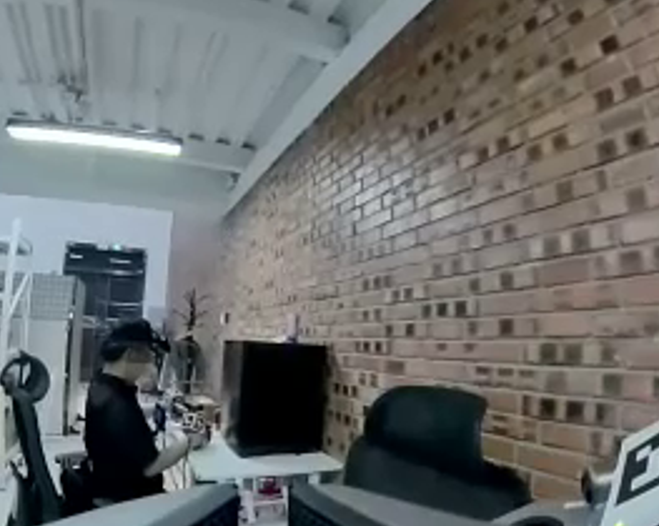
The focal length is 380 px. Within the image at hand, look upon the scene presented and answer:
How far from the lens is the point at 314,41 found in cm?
230.2

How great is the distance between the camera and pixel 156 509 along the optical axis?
77mm

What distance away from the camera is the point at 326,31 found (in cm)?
235.4

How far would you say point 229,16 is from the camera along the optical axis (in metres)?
2.057

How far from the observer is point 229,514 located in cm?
8.7
